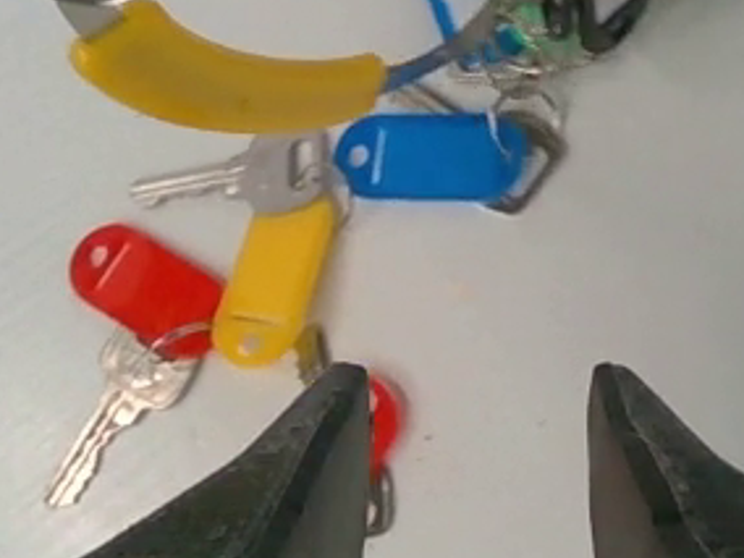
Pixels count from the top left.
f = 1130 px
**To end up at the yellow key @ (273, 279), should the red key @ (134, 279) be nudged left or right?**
right

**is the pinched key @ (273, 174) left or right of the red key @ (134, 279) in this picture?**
right

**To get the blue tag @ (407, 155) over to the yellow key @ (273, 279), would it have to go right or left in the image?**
left

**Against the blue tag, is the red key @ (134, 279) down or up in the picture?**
down

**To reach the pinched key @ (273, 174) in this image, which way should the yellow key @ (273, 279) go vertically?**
up

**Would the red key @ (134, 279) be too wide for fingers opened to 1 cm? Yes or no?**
yes

